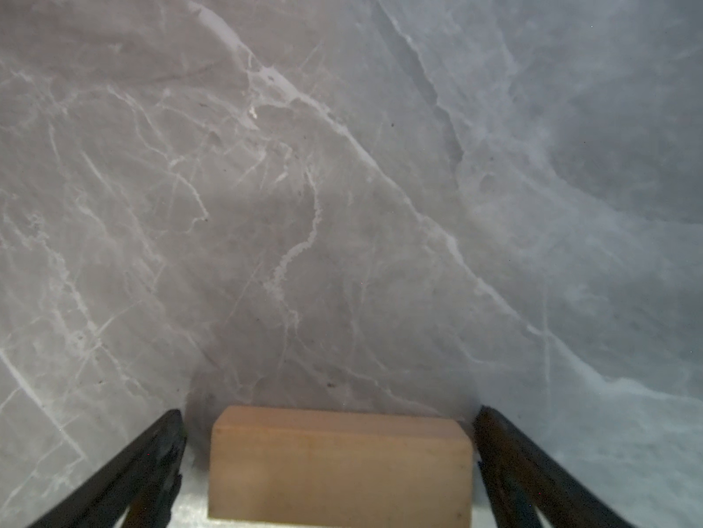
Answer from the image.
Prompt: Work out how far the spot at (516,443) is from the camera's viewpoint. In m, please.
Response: approximately 0.080 m

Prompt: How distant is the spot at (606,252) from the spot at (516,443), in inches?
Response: approximately 2.7 in

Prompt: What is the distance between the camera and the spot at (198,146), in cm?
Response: approximately 9.9 cm

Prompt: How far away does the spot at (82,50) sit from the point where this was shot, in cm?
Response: approximately 9.8 cm

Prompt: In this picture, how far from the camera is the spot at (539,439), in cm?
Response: approximately 10.4 cm

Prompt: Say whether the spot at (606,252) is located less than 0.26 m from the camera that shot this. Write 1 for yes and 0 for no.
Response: 1

